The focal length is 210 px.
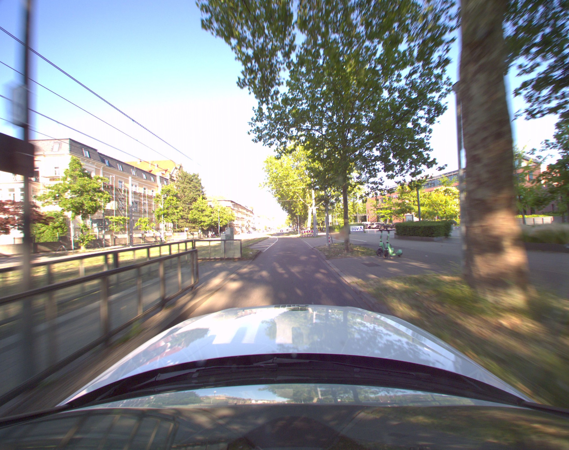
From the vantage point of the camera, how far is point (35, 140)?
84.3 inches

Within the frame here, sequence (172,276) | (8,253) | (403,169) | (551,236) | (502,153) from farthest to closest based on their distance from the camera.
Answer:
(8,253) → (403,169) → (551,236) → (172,276) → (502,153)

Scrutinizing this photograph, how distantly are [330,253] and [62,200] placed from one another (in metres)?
28.1

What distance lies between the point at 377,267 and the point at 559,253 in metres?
6.23

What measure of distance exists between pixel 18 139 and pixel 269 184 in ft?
113

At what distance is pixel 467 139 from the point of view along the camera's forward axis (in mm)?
3199

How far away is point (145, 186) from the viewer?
54887mm

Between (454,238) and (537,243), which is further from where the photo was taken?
(454,238)

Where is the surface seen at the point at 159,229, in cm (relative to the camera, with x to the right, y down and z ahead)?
(-3577, 166, 5900)

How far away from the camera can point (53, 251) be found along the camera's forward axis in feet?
81.8

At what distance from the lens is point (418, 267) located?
259 inches

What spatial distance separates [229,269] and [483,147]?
726 cm

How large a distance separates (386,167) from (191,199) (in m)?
66.3

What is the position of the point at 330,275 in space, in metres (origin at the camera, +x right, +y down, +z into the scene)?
(1.27, 1.56, 6.49)

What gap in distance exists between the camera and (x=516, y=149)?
9.69ft

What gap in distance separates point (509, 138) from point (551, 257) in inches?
259

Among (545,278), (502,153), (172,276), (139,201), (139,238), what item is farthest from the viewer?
(139,201)

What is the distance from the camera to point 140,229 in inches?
1755

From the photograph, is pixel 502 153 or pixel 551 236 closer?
pixel 502 153

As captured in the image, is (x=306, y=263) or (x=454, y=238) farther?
(x=454, y=238)

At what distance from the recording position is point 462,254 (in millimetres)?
8166

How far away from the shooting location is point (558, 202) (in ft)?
42.8

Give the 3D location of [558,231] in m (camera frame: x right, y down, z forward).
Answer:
(9.68, 0.28, 7.63)
